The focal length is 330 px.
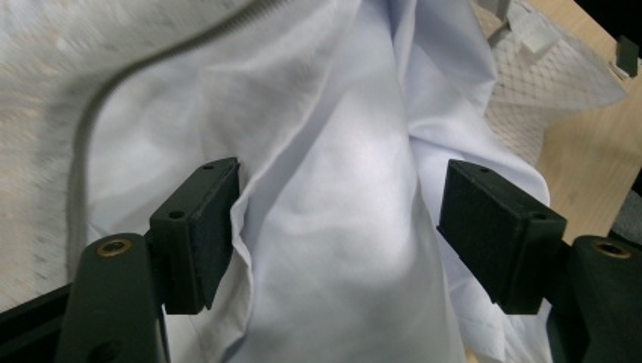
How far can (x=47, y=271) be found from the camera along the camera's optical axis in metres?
0.122

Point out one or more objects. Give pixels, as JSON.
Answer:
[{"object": "white garment", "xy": [341, 227]}]

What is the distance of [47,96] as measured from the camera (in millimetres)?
136

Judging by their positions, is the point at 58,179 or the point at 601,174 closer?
the point at 58,179

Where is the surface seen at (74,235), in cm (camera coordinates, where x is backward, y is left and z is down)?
(-11.5, 8.6, 1.9)

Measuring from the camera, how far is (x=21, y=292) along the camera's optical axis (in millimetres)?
118

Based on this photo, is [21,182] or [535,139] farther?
[535,139]

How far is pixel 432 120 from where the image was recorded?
0.504 feet

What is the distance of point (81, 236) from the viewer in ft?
0.376

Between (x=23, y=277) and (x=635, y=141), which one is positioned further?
(x=635, y=141)

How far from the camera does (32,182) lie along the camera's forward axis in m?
0.130

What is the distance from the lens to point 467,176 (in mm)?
97

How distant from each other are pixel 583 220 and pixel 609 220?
0.97 inches

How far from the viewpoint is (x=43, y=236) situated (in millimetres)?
126

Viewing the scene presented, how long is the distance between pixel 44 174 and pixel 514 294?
16.1 cm

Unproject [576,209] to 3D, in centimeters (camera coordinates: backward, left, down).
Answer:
(-21.8, -17.2, 1.9)

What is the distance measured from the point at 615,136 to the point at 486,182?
255 millimetres
